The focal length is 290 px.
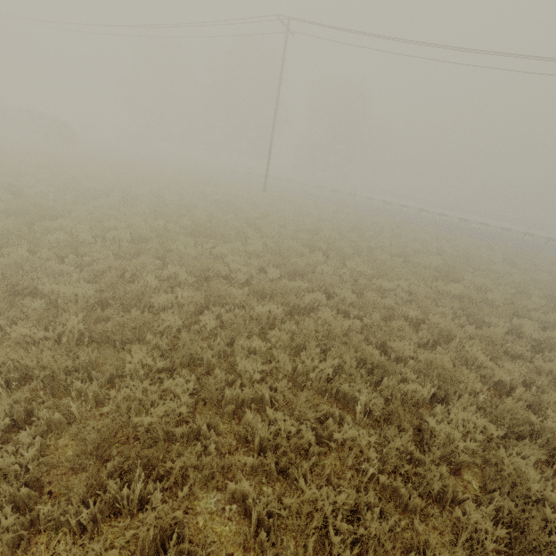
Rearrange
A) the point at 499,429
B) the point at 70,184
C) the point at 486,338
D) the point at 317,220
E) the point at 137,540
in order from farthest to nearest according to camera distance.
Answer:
the point at 317,220 → the point at 70,184 → the point at 486,338 → the point at 499,429 → the point at 137,540

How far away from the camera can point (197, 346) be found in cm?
515

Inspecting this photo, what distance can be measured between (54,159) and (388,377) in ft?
80.9

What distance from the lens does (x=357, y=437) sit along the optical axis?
12.1 ft

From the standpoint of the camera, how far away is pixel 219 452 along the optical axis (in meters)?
3.69

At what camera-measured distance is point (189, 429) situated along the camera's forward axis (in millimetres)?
3701

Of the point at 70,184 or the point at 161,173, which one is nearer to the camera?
the point at 70,184

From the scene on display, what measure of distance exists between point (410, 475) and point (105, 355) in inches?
193

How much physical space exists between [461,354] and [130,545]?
22.3ft

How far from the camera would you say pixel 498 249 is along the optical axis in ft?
64.4

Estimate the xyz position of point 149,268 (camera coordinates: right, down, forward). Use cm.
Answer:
(-308, -22, 684)

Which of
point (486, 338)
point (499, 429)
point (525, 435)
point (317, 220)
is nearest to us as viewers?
point (499, 429)

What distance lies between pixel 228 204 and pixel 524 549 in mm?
16914

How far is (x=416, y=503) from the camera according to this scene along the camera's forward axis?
3.34 meters

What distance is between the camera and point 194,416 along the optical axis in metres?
3.95

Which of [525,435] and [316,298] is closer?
[525,435]

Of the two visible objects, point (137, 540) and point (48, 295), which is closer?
point (137, 540)

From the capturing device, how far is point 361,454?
4008mm

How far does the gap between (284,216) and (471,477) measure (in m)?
14.5
